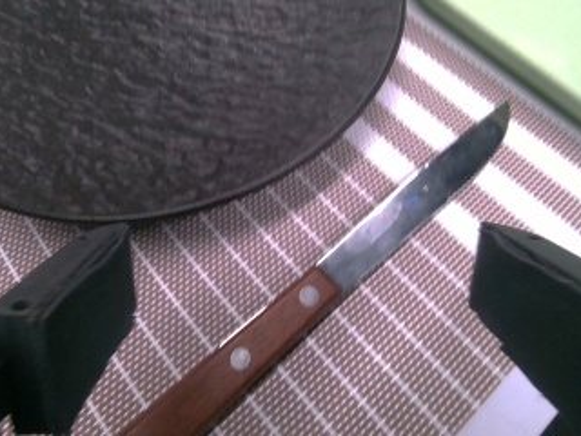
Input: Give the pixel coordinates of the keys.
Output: I don't see any keys in this image.
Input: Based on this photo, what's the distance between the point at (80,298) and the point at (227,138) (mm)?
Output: Roughly 85 millimetres in a straight line.
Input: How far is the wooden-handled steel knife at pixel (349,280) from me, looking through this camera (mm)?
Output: Around 134 millimetres.
